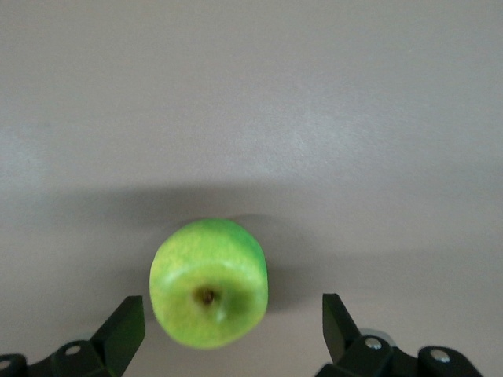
The camera sees the green apple at a depth of 17.4 cm.
The green apple is roughly 7.1 cm across.
